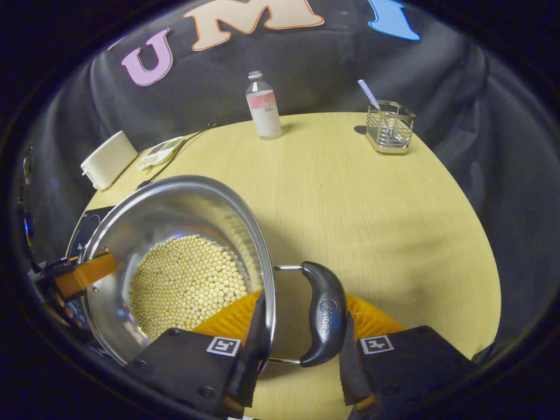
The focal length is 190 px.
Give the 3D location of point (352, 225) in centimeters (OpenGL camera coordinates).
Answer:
(9.8, -2.4, -24.1)

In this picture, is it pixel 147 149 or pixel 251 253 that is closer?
pixel 251 253

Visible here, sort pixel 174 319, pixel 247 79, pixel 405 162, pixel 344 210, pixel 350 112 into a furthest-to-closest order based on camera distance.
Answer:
pixel 350 112, pixel 247 79, pixel 405 162, pixel 344 210, pixel 174 319

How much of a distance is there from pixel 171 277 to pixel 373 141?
17.67 inches

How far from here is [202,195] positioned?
0.188 meters

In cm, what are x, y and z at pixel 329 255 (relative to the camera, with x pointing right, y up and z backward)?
(6.1, -6.4, -21.9)

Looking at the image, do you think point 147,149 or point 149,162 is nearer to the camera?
point 149,162

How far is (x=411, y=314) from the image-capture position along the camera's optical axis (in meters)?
0.144

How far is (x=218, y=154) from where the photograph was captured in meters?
0.430

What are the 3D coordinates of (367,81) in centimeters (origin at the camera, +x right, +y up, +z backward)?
(25.0, 44.8, -39.6)

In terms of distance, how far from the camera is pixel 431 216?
0.220 metres

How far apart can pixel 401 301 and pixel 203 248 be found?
25.0 centimetres

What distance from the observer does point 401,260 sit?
0.192 meters

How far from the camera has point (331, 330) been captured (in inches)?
3.23

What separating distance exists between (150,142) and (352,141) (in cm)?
79.8

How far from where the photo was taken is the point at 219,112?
21.58 inches

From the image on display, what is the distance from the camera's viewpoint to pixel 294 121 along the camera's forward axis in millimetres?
486

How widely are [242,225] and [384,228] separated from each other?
0.616 ft

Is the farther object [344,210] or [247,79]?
[247,79]

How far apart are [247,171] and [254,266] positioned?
0.245m

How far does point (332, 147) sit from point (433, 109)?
1.596 feet

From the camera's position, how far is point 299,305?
0.185 meters

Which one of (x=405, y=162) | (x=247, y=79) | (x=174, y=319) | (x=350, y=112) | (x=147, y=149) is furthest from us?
(x=147, y=149)
